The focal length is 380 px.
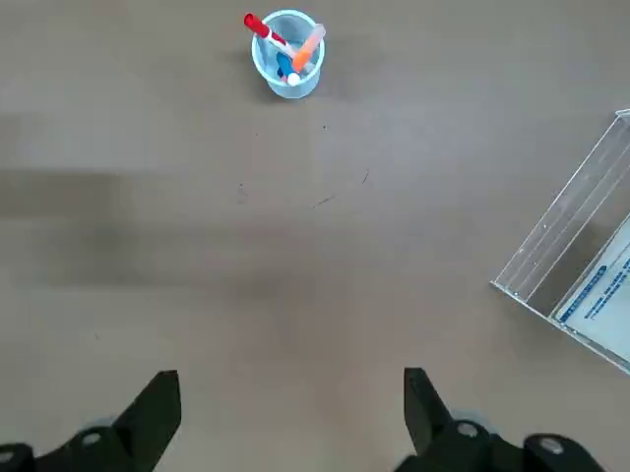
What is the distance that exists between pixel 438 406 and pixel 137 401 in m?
0.09

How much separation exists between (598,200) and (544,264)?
0.406 ft

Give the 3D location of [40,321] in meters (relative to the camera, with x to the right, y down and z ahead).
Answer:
(-0.470, 0.143, 0.645)

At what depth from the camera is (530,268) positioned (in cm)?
60.1

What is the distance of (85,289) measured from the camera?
633 millimetres

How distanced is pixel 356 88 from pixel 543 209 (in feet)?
1.13

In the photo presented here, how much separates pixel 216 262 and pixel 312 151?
9.23 inches

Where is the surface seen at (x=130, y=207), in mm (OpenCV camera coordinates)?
(-298, -48, 608)

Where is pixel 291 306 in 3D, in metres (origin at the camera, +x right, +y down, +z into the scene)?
(-0.040, 0.113, 0.626)

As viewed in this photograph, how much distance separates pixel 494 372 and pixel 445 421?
24.24 inches

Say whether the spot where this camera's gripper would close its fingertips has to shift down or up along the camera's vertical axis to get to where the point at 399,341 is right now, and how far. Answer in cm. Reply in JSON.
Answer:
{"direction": "down", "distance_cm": 11.8}

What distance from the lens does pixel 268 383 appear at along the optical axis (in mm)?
649

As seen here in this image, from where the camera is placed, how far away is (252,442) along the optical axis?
0.67 metres

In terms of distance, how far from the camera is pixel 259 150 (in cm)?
58.8

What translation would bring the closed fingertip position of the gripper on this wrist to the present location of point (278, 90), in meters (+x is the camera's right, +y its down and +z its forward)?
(-0.046, -0.263, 0.385)

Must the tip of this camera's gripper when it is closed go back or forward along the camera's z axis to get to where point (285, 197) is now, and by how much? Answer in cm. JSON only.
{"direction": "forward", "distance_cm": 44.2}

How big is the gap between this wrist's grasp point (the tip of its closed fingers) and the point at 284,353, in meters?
0.51

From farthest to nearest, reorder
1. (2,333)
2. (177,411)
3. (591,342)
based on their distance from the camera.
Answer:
1. (2,333)
2. (591,342)
3. (177,411)

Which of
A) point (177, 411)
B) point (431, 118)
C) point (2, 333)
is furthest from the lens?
point (2, 333)

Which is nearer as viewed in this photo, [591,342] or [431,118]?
[591,342]

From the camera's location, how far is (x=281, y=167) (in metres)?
0.59

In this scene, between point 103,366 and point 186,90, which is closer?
point 186,90

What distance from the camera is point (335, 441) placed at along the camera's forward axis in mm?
663

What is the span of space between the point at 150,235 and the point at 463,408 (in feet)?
1.96

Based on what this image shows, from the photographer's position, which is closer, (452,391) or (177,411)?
(177,411)

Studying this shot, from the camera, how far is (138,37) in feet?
1.86

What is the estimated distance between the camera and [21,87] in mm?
584
